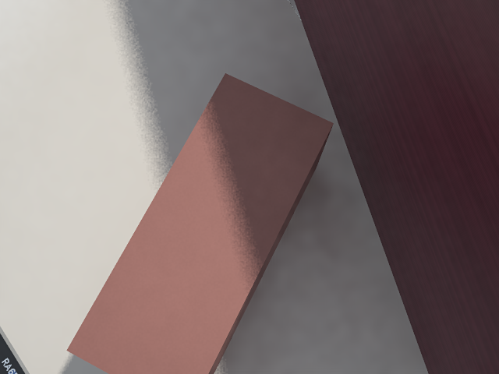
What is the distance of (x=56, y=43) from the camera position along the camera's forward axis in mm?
254

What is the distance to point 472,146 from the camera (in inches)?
5.26

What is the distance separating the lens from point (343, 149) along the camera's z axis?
24.1cm

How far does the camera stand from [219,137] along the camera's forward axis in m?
0.190

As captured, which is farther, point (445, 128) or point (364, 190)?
point (364, 190)

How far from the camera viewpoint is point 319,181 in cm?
23.7

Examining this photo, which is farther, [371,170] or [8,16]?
[8,16]

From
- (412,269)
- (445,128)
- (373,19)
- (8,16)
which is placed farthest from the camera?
(8,16)

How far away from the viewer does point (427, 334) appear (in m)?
0.204

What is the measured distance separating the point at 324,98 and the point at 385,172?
0.196ft

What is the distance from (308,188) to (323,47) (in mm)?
59

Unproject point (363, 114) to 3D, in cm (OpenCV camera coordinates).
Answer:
(4.2, -2.7, 20.7)

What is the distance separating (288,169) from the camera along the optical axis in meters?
0.187

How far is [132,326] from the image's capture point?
0.172 metres

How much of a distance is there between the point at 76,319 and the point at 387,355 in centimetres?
12.3

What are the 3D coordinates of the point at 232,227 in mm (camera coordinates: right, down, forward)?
(-5, 13, 181)

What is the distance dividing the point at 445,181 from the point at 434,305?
0.179 ft

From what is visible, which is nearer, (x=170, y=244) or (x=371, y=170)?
(x=170, y=244)

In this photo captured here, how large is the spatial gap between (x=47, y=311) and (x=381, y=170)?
0.460ft

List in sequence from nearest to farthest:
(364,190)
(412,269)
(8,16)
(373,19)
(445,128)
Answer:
(445,128) < (373,19) < (412,269) < (364,190) < (8,16)

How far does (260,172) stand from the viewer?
18.6cm

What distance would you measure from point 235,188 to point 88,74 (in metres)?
0.106

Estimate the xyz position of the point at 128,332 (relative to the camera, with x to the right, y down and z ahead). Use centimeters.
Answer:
(-3.7, 4.5, 17.2)
